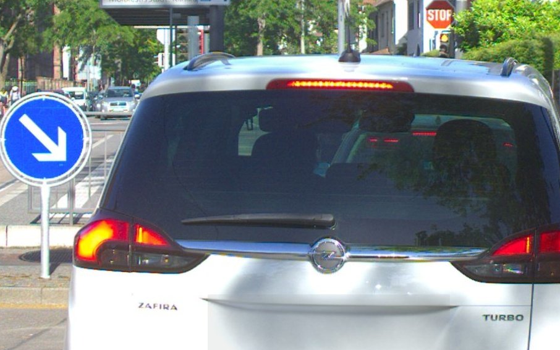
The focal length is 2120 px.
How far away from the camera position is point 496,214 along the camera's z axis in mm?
6231

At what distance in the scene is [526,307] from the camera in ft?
20.5

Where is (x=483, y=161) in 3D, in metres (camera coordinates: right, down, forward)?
(0.61, -0.04, 6.30)

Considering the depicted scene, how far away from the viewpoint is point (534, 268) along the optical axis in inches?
247

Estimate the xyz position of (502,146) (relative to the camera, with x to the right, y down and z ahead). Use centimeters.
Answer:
(67, -8, 634)

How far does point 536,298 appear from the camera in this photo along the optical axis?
6208mm

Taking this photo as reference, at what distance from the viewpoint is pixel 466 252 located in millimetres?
6265

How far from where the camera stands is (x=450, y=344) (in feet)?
20.5

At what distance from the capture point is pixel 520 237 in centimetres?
623

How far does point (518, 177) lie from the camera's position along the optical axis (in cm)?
631

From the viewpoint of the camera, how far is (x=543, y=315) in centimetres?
622

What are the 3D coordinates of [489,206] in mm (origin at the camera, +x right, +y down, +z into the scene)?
(619, 94, 6261)
